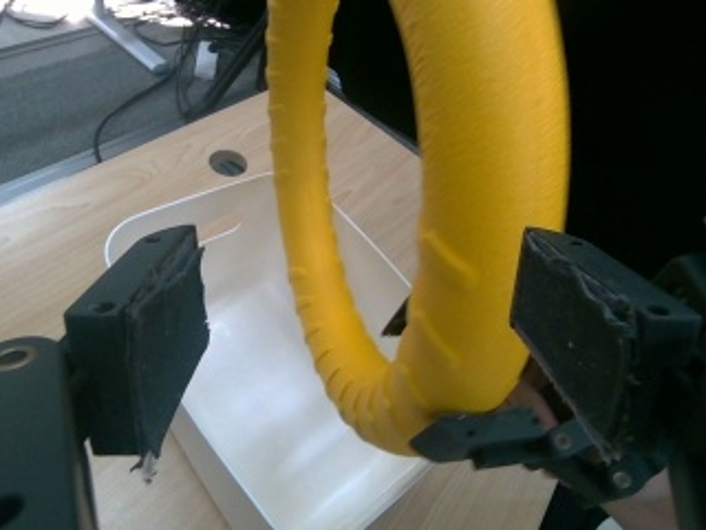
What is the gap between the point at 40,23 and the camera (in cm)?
169.4

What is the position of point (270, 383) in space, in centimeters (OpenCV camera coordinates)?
(-7.8, 11.1, 44.7)

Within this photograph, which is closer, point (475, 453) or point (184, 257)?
point (184, 257)

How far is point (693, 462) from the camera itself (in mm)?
69

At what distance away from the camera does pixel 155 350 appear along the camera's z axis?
7.9cm

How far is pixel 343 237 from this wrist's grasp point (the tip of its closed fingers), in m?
0.30

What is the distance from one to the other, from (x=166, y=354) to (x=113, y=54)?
2001 millimetres

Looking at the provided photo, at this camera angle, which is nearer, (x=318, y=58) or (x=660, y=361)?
(x=660, y=361)

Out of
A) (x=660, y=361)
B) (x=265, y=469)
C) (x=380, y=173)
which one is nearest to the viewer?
(x=660, y=361)

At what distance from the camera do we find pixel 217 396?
0.42 m

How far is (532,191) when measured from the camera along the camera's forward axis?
13.9 cm

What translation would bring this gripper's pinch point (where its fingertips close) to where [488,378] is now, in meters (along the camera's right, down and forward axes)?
(0.045, 0.042, 0.051)

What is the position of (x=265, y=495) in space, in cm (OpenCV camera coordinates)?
(-7.2, 19.0, 38.9)

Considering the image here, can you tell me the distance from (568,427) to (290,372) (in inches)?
12.69

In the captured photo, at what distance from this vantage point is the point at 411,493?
43.1 cm

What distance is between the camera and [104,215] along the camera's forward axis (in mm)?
506

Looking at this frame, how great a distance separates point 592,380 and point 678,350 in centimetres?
1.5

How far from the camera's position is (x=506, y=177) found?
138 millimetres

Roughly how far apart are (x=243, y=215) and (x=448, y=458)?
0.32m

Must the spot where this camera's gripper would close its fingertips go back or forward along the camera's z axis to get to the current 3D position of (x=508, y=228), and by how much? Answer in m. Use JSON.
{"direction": "forward", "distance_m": 0.034}

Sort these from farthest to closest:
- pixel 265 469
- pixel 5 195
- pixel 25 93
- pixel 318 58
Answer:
pixel 25 93 → pixel 5 195 → pixel 265 469 → pixel 318 58

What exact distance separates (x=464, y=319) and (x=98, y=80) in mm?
1839

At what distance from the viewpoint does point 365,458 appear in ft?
1.41

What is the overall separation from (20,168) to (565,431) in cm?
155.2

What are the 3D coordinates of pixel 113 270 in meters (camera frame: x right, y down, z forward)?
(-0.042, 0.001, 0.083)

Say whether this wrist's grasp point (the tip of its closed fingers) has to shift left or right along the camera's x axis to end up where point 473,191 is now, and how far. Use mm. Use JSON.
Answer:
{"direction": "right", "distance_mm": 36}

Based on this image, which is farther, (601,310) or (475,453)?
(475,453)
